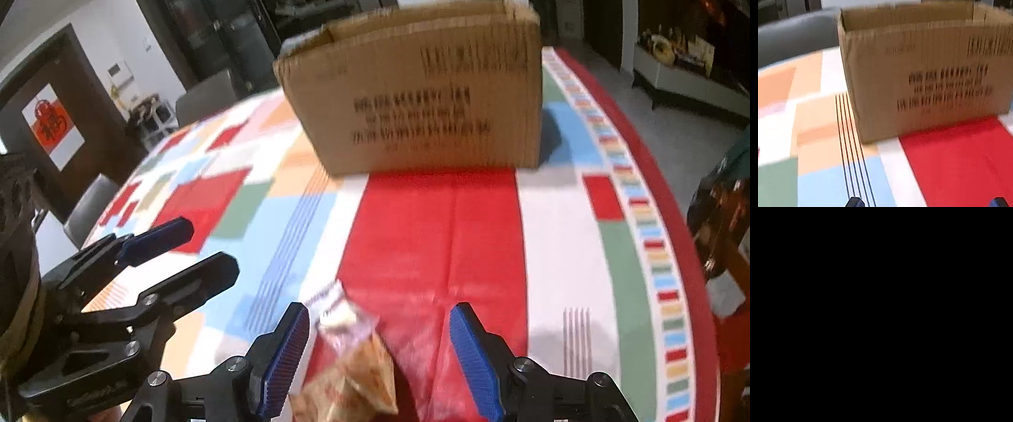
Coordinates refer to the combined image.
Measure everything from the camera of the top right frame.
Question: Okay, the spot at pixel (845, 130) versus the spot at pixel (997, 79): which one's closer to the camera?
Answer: That's the spot at pixel (997, 79).

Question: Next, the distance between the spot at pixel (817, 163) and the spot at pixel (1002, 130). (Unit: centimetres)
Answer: They're about 26.5 centimeters apart.

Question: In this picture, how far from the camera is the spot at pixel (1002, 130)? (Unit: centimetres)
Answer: Around 30.5 centimeters.

